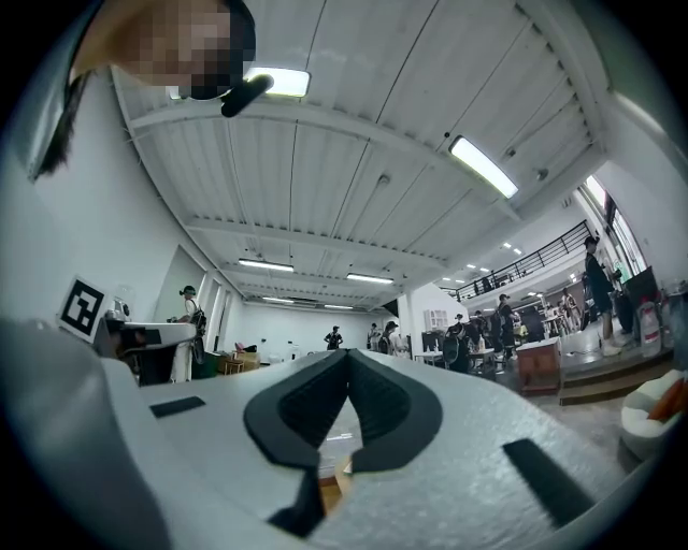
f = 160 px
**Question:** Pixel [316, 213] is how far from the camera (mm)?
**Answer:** 2349

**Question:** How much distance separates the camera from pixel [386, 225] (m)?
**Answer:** 2.552

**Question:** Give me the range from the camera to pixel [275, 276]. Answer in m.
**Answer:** 4.233

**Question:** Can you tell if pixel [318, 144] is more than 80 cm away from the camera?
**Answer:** Yes.

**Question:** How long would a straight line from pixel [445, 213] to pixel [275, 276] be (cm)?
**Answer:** 418.5

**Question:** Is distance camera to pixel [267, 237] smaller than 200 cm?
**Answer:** No.

